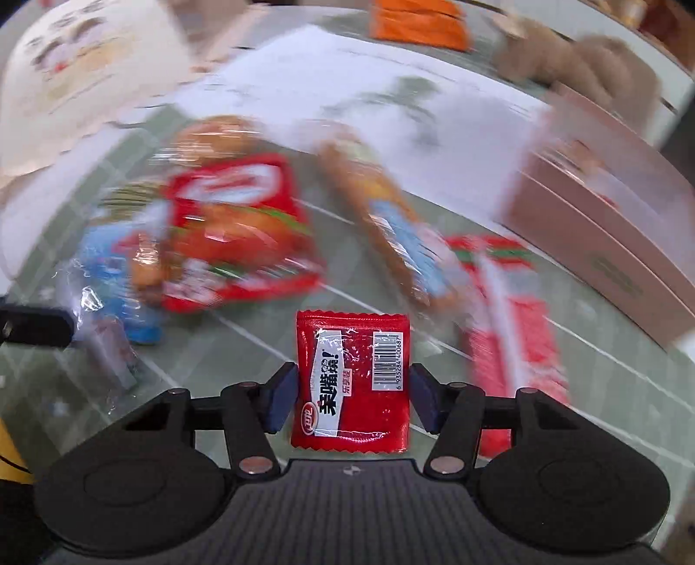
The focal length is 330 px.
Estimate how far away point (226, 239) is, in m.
0.201
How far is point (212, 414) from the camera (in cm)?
8.2
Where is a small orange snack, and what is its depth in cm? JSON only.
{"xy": [428, 22], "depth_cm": 36.0}
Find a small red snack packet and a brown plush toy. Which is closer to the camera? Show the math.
Small red snack packet: pixel (353, 405), depth ≈ 12.9 cm
Brown plush toy: pixel (573, 67), depth ≈ 30.6 cm
Comparison: 12.9 < 30.6
Answer: small red snack packet
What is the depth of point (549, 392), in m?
0.165
